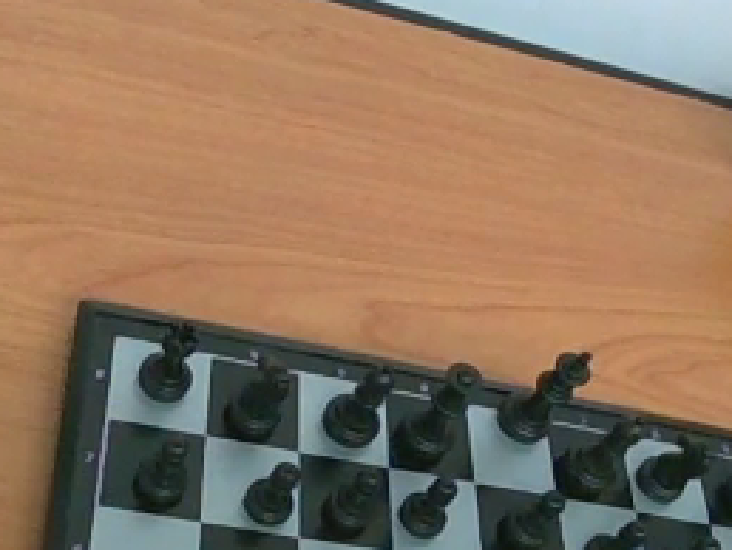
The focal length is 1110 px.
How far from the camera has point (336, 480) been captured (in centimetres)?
35.9

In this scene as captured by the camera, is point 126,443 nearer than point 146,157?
Yes

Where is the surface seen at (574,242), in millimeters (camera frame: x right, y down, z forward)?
(92, -14, 509)

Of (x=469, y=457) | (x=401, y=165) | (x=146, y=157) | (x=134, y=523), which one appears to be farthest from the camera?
(x=401, y=165)

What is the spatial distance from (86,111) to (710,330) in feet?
0.940

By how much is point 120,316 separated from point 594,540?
177mm

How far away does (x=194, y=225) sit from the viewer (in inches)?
16.96

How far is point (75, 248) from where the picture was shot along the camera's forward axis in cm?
40.2

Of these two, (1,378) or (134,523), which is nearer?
(134,523)

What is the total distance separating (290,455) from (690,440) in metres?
0.142

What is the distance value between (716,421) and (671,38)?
0.825ft

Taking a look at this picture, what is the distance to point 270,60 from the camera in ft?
1.684

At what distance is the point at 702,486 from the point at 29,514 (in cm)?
24.5

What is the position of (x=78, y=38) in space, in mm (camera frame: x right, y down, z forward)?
(-123, -101, 476)

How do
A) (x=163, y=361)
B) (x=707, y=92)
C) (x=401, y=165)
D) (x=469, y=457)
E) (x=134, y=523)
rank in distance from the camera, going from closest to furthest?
(x=134, y=523) < (x=163, y=361) < (x=469, y=457) < (x=401, y=165) < (x=707, y=92)

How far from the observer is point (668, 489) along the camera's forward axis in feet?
1.320

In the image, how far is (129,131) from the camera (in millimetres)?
451

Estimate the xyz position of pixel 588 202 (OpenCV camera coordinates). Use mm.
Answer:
(102, -32, 531)

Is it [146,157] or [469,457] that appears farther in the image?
[146,157]

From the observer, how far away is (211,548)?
1.072 feet

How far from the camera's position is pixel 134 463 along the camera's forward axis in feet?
1.101

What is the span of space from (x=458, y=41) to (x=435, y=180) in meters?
0.106

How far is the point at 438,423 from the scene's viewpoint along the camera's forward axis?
372 mm
